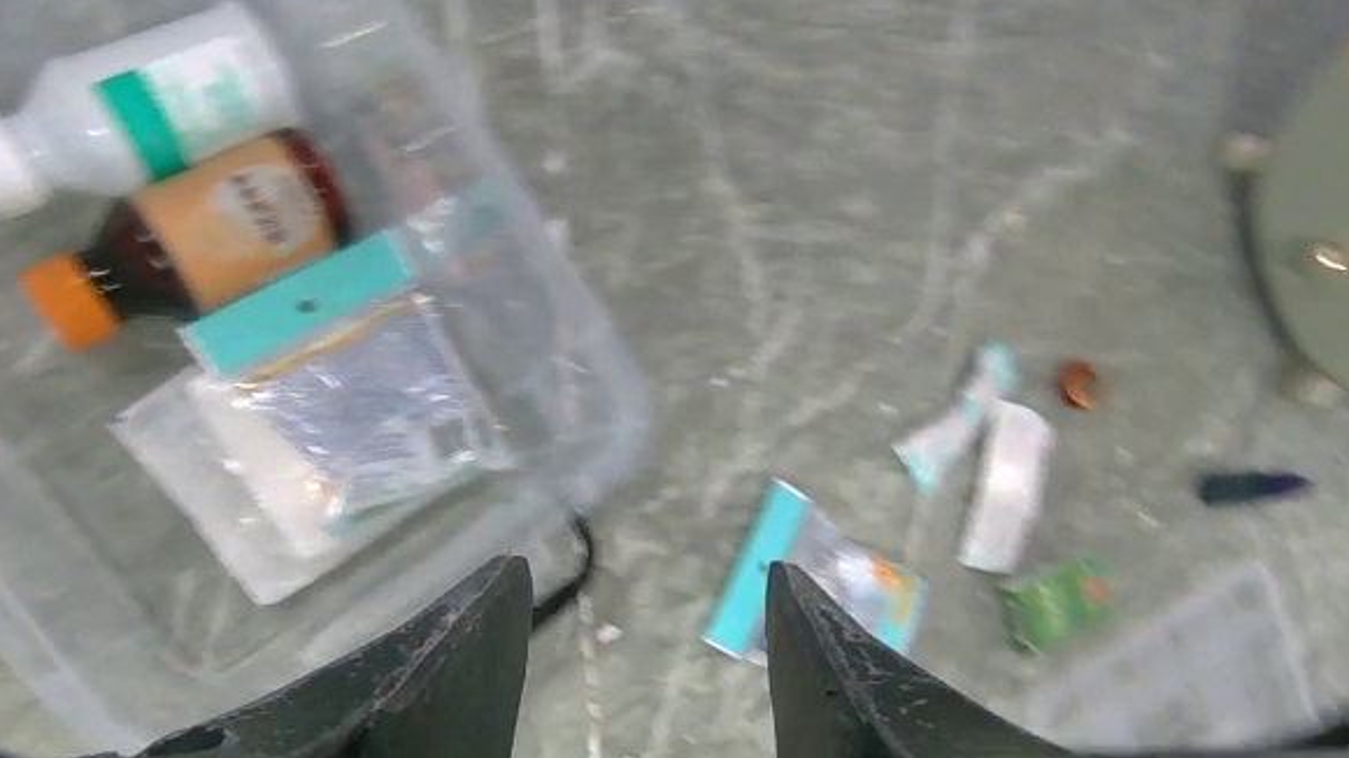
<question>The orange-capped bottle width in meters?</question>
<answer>0.043 m</answer>
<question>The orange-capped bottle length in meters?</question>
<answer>0.099 m</answer>
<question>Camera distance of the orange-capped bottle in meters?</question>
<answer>0.289 m</answer>
